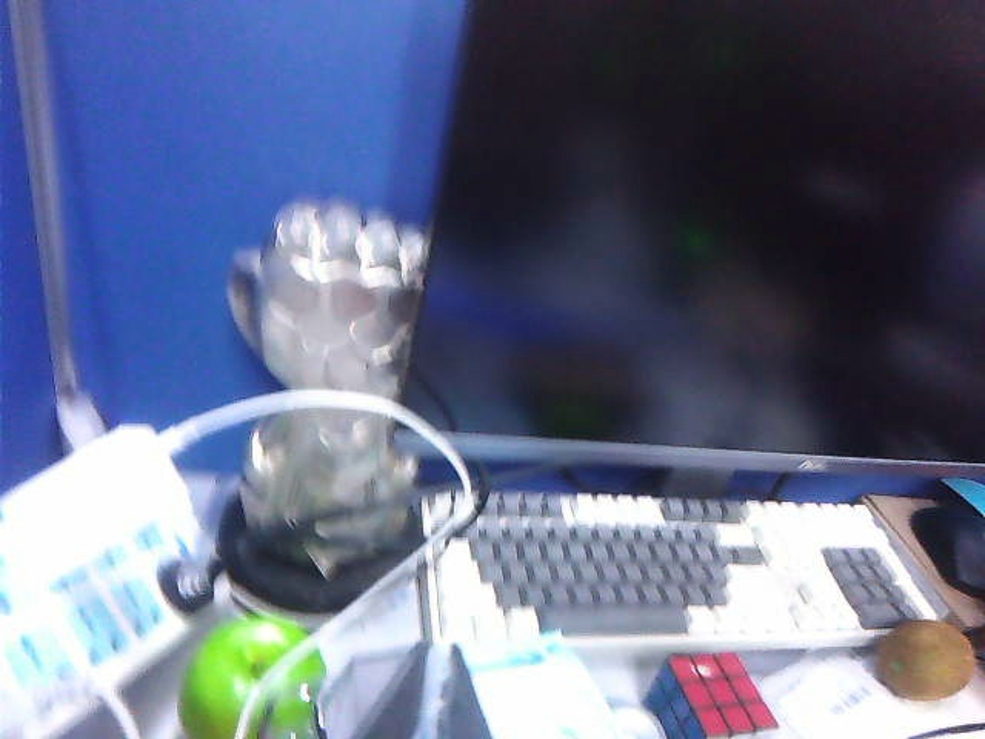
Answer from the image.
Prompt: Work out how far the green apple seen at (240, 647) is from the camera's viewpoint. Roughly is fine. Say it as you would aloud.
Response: Sixteen inches

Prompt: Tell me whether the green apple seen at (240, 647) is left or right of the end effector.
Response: Left

